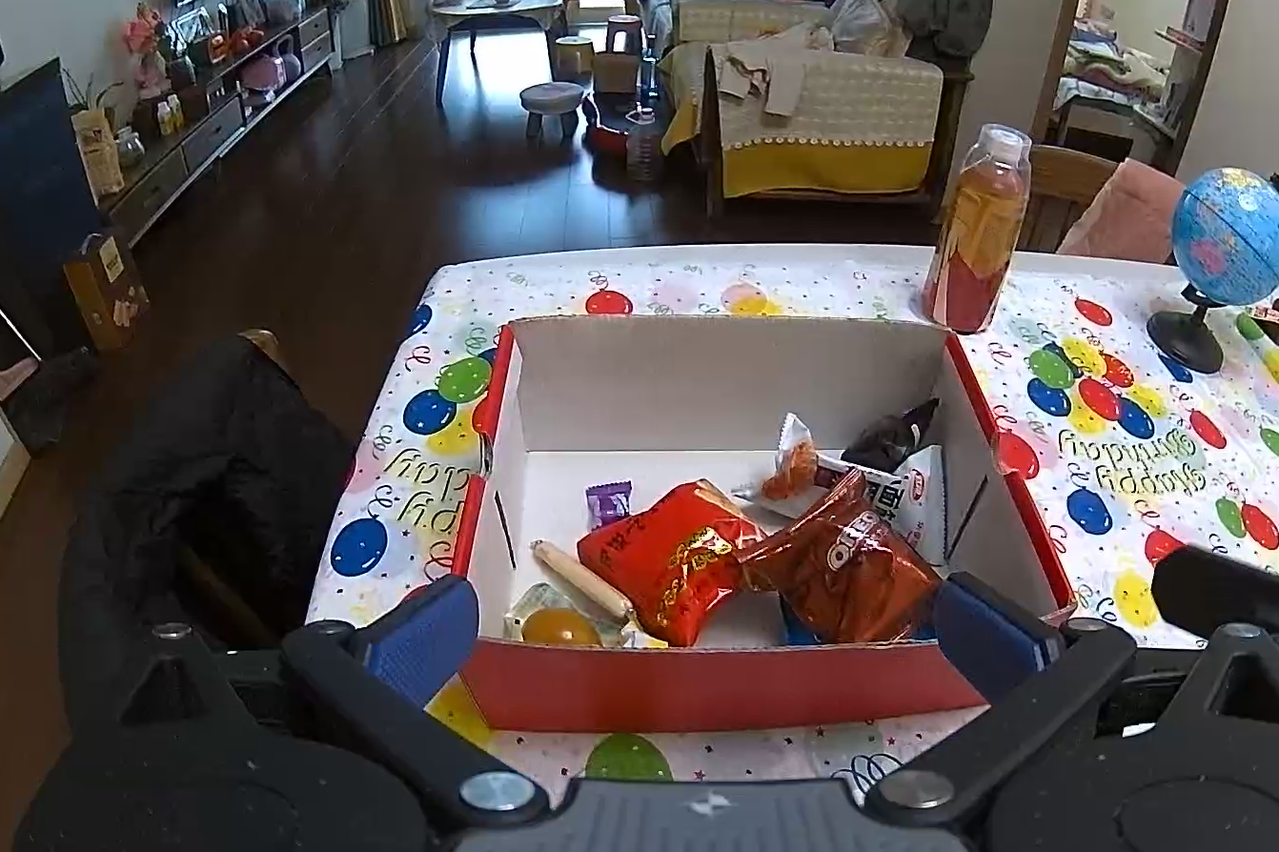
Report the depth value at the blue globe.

Roughly 20.7 inches from the viewpoint.

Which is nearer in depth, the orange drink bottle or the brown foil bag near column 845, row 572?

The brown foil bag sits closer.

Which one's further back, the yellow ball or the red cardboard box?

That's the yellow ball.

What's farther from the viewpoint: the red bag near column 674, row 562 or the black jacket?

The black jacket is farther.

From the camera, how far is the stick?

Estimated at 15.2 inches.

